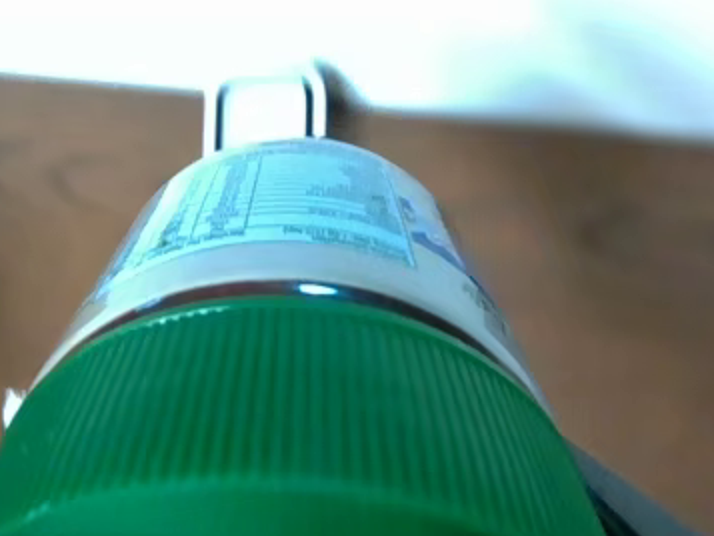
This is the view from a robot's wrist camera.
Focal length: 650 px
Between pixel x=95, y=273 and pixel x=277, y=307, the greater distance from the camera belongs to pixel x=95, y=273.
Of the two, pixel x=127, y=313 and pixel x=257, y=471, the one nearest the camera is pixel x=257, y=471.
Pixel x=257, y=471 and pixel x=95, y=273 sit about 50.1 centimeters from each other.
The estimated distance from pixel x=127, y=313 to pixel x=261, y=417 is 2.5 centimeters.
The image puts pixel x=169, y=323 at a depth of 6.7 centimeters.
The depth of pixel x=441, y=427 is 6.0 centimeters.
Measured from the camera, pixel x=261, y=417 is 5.5 centimeters away.
